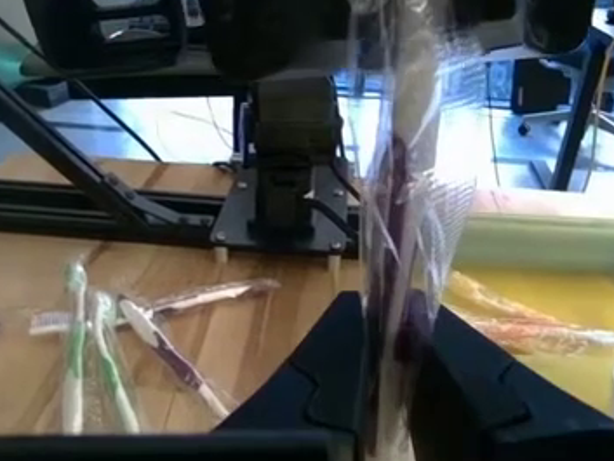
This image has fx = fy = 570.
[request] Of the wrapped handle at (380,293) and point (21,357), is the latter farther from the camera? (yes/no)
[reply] Yes
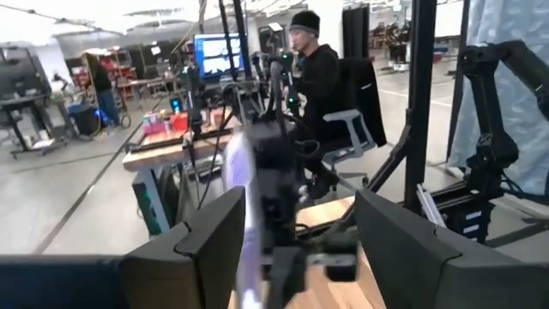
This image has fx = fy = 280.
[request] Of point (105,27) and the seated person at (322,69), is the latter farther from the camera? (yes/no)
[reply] No
